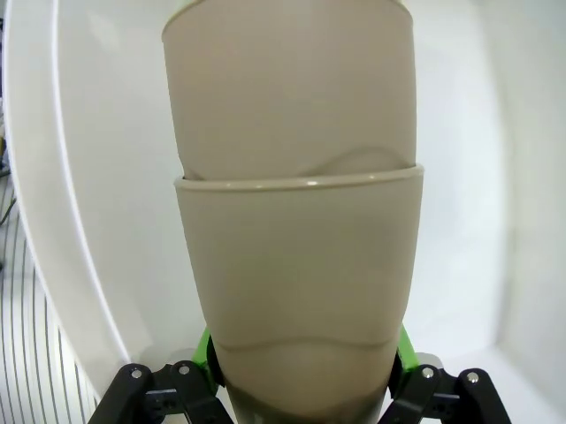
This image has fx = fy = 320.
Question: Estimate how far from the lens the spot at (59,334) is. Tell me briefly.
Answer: The camera depth at the spot at (59,334) is 387 mm.

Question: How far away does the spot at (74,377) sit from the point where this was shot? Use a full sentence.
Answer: Along the camera's viewing axis, the spot at (74,377) is 367 mm out.

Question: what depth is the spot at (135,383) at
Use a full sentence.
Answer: The camera's distance to the spot at (135,383) comes out to 81 mm.

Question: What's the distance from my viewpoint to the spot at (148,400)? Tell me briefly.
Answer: The camera depth at the spot at (148,400) is 83 mm.

